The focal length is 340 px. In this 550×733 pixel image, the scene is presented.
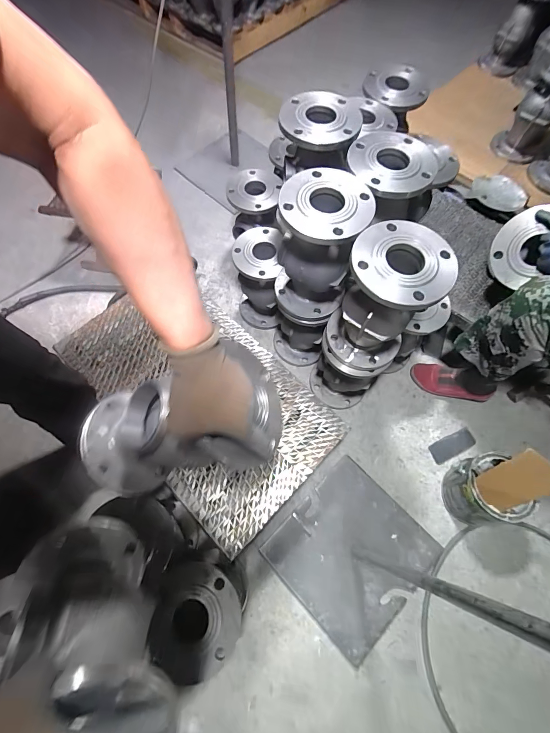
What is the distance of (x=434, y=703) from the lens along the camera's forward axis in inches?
30.45

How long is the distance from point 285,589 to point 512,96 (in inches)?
82.03

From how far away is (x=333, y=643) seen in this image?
2.643 ft

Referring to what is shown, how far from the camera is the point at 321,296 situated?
828 millimetres

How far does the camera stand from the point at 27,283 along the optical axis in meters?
1.203

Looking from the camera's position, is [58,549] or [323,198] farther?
[323,198]

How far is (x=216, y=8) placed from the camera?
1.558m

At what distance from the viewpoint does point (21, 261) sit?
1242 millimetres

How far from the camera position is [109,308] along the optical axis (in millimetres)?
932

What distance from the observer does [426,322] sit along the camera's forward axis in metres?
0.851

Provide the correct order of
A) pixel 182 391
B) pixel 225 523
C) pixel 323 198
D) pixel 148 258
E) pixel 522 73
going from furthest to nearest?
pixel 522 73
pixel 225 523
pixel 323 198
pixel 182 391
pixel 148 258

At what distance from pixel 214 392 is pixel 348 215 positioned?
44.8 centimetres

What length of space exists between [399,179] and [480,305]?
1.719 feet

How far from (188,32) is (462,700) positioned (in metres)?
2.790

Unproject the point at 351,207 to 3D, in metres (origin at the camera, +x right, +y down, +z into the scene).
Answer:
(0.140, -0.288, 0.612)

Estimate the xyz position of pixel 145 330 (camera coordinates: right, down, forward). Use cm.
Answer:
(-34.8, -9.8, 90.9)

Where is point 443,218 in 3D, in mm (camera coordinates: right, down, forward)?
(566, -496, 1131)

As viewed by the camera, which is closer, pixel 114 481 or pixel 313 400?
pixel 114 481

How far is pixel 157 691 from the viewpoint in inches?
12.59

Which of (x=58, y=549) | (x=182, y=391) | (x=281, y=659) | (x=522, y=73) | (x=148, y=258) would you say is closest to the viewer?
(x=148, y=258)

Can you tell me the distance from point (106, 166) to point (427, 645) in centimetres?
111.2

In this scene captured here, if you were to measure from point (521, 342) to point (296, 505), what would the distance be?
674 millimetres

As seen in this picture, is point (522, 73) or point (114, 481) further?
point (522, 73)
